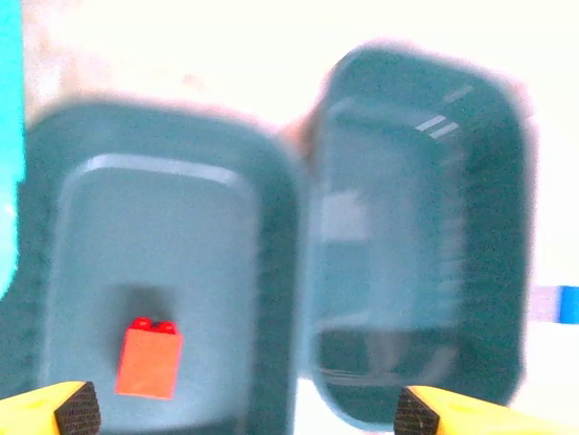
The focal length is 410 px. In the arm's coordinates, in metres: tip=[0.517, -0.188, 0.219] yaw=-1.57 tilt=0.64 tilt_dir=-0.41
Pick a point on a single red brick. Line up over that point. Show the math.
Single red brick: pixel (148, 358)
Spot straight below the gripper: (170, 342)
Gap right in the picture ≈ -0.012 m
Gap up in the picture ≈ -0.009 m
Picture right, in the arm's axes = (cos(yaw), sin(yaw)) = (cos(-1.57), sin(-1.57)) = (0.001, -1.000)
Picture up, in the arm's axes = (-sin(yaw), cos(yaw)) = (1.000, 0.001)
Move = gap right × picture right + gap up × picture up = -0.012 × (0.001, -1.000) + (-0.009) × (1.000, 0.001) = (-0.009, 0.012) m
New position = tip + move = (0.517, -0.188) + (-0.009, 0.012) = (0.508, -0.176) m
Length of the move = √((-0.009)² + 0.012²) = 0.015 m
Already lined up (within 0.02 m)? 0.015 < 0.02, so yes
